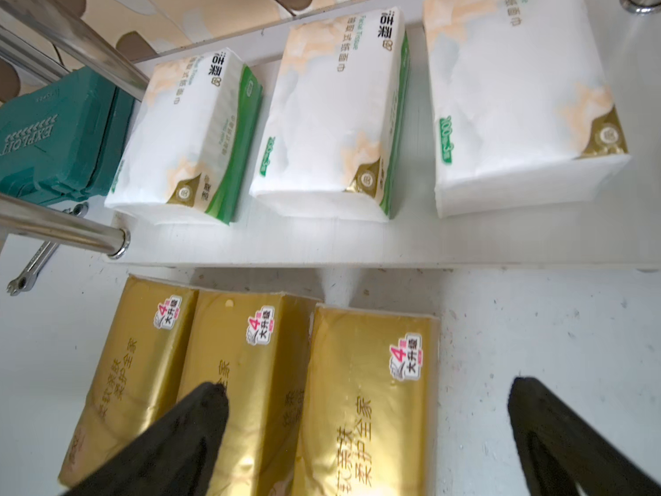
The approach depth from the fingertips to the white tissue pack at <529, 140> is about 0.09 m.
To center the white tissue pack at <529, 140> on the tool axis, the gripper moves 0.08 m to the right and 0.06 m up.
